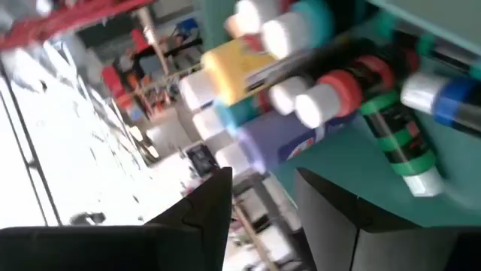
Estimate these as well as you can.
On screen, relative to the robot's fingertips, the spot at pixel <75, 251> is lower.
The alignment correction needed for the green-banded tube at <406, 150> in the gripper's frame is 12.6 cm right and 2.3 cm down.
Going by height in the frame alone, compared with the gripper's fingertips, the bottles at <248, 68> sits higher.
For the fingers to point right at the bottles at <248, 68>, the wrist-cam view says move up.
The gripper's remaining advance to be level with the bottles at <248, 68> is 10.5 cm.
